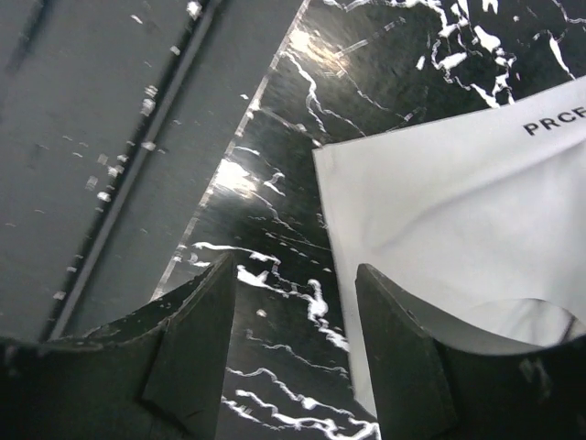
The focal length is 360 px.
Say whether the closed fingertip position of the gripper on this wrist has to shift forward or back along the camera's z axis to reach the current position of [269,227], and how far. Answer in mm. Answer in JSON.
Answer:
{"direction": "forward", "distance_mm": 36}

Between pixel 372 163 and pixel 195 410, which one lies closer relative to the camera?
pixel 195 410

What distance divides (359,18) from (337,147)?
0.062 metres

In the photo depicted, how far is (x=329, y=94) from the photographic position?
0.582 feet

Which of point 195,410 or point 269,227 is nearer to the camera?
point 195,410

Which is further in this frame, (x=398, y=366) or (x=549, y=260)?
(x=549, y=260)

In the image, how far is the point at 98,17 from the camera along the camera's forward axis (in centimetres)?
16.4

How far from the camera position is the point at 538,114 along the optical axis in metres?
0.184

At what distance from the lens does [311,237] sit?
18.7 centimetres

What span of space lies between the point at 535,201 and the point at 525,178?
0.014 metres

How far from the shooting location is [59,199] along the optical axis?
0.572 ft

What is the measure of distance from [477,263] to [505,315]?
1.45 inches

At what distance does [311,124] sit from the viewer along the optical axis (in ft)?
0.587

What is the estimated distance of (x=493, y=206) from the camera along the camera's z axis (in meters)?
0.188

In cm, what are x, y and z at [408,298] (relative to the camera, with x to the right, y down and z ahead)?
(3.1, 2.1, 10.0)

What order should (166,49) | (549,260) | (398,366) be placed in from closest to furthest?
(398,366) < (166,49) < (549,260)

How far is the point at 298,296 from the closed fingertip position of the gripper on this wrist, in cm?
4.6

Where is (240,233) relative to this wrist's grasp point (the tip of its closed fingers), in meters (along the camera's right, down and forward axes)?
(-0.027, -0.015, 0.035)

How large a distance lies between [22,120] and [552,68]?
0.263 meters

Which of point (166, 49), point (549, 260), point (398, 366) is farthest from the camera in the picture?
point (549, 260)

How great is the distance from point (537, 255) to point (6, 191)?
0.275 metres

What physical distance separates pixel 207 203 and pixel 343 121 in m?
0.080

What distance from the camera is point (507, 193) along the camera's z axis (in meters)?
0.188

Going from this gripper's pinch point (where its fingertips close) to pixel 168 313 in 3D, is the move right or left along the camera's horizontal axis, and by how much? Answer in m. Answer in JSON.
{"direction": "left", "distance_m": 0.030}

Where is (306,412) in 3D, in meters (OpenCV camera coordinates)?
(0.005, 0.106, 0.201)

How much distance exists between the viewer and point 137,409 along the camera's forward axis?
6.2cm

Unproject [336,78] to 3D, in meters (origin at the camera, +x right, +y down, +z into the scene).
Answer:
(0.020, -0.072, 0.177)
